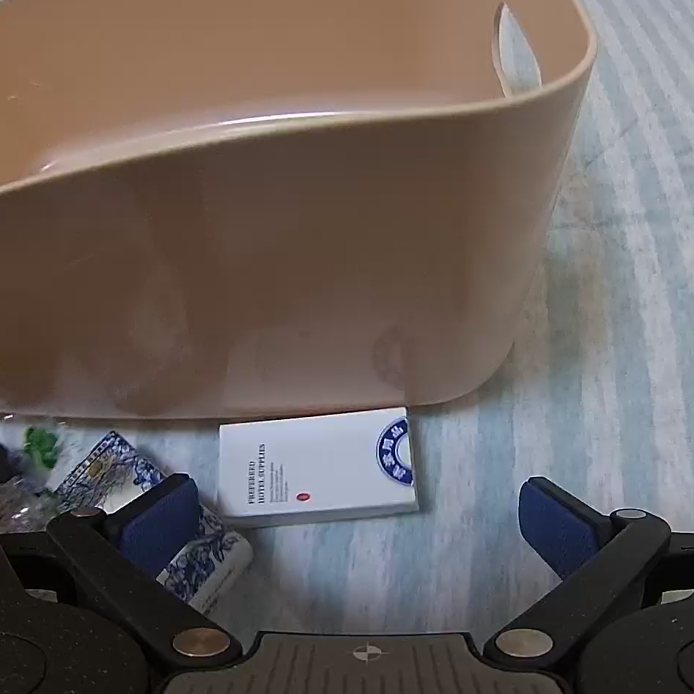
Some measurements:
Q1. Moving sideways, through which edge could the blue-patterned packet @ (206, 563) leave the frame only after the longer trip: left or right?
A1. right

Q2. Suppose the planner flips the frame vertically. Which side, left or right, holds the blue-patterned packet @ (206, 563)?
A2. left

